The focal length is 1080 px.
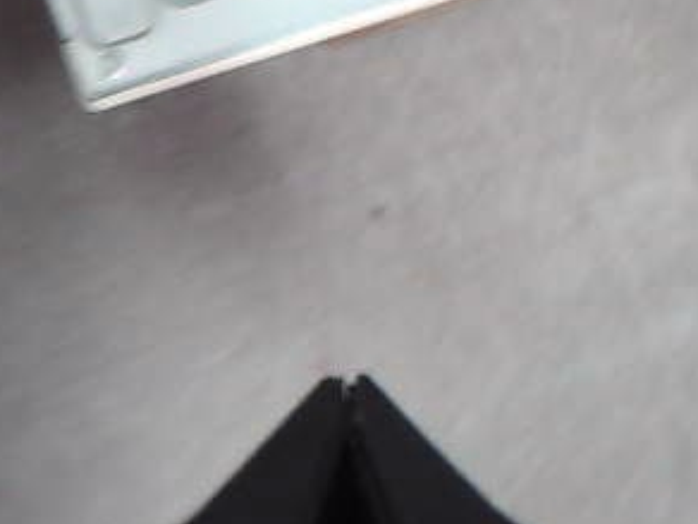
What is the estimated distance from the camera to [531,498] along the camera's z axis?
1.086 ft

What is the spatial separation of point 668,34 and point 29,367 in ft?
0.762

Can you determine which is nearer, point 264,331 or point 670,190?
point 264,331

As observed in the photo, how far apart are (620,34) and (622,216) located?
63 millimetres

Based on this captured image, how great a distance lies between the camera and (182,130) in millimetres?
332

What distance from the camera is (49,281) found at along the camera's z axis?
0.317m

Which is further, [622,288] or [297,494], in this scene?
[622,288]

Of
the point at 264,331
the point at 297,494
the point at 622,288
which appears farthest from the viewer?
the point at 622,288

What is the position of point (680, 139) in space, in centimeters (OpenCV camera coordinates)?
(11.0, -4.1, 36.0)

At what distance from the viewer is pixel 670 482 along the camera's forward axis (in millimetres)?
339

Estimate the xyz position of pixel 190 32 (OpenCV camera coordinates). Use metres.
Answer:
(-0.043, -0.062, 0.289)

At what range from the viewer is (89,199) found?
0.324 meters

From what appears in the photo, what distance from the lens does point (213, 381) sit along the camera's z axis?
0.321 metres

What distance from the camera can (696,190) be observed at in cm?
35.8

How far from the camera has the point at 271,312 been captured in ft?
1.073

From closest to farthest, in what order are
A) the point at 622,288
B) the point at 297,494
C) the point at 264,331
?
the point at 297,494 → the point at 264,331 → the point at 622,288

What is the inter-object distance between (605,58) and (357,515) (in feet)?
0.912

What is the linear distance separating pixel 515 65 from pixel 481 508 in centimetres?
27.3

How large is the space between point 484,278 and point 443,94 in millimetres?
61

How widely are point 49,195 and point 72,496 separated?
8.7 cm

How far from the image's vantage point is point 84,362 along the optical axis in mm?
315

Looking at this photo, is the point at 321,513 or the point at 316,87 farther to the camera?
the point at 316,87

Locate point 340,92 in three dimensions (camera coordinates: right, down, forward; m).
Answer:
(-0.003, -0.054, 0.342)
